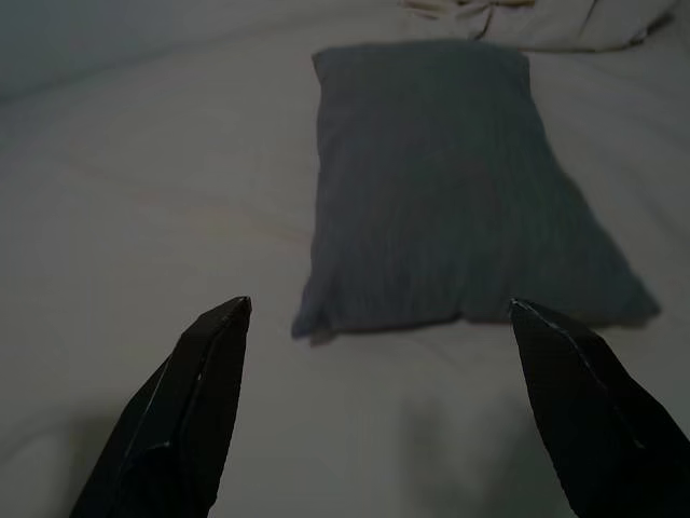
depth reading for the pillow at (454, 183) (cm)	36.3
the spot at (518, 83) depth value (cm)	50.2
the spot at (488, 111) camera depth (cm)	42.9
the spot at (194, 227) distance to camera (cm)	50.9
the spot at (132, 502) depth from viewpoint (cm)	6.4
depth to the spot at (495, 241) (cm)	32.9
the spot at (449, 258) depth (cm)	32.6
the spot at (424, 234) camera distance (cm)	33.6
